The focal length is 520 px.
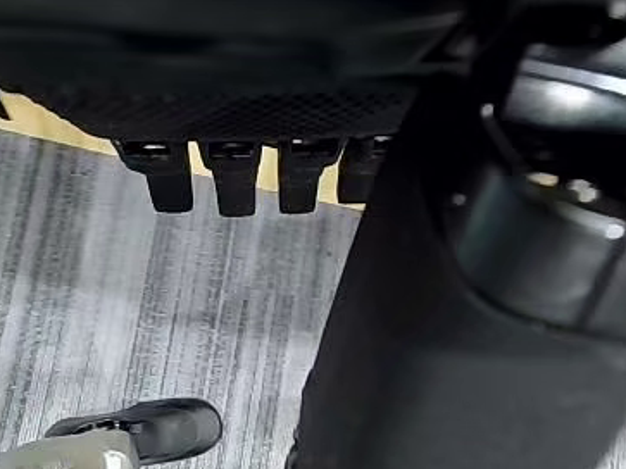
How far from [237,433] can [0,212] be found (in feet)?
1.274

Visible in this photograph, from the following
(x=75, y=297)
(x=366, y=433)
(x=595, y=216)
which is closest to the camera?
(x=595, y=216)

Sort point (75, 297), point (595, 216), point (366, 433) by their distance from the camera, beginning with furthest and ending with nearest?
point (75, 297) > point (366, 433) > point (595, 216)

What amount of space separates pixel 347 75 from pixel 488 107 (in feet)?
0.052

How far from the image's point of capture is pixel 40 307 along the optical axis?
584mm

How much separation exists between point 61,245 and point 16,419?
208mm

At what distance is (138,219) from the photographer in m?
0.635

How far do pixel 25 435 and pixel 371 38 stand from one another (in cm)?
65.0

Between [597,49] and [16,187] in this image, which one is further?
[16,187]

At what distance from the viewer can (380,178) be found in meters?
0.067

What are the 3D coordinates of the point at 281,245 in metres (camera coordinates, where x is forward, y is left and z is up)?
(0.681, 0.039, -0.016)

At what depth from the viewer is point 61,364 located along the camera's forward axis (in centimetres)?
57.8

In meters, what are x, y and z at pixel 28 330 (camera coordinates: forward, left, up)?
(0.576, 0.331, -0.112)

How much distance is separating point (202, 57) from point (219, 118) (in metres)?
0.029

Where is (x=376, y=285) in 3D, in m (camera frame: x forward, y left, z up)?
(0.065, -0.008, -0.006)

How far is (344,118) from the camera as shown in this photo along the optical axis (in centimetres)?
8.5

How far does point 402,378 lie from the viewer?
0.064 meters

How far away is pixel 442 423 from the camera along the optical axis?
0.064m

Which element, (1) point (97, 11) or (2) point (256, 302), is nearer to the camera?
(1) point (97, 11)

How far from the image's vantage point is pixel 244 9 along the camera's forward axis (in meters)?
0.051

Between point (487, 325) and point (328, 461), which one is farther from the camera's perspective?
point (328, 461)

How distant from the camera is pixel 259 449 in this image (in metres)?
0.622

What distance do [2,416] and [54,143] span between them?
0.328m
